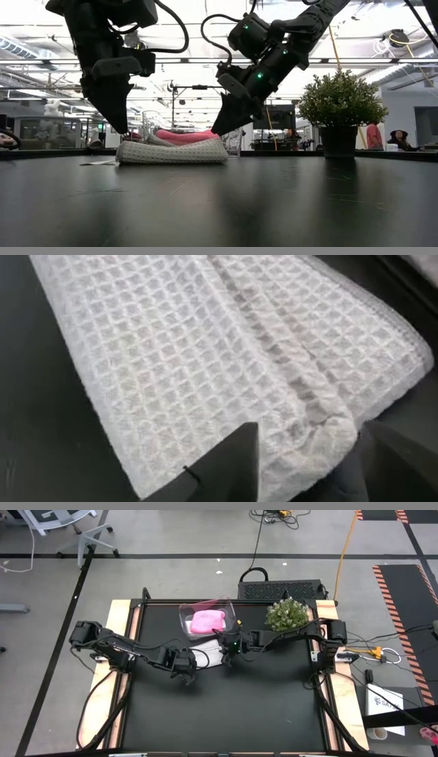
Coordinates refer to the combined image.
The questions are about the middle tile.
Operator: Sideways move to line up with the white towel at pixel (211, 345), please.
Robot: Left 1.4 in.
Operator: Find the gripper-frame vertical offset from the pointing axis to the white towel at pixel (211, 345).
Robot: Up 0.4 in.
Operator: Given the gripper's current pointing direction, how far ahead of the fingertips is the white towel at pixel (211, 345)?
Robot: Around 2.3 in.
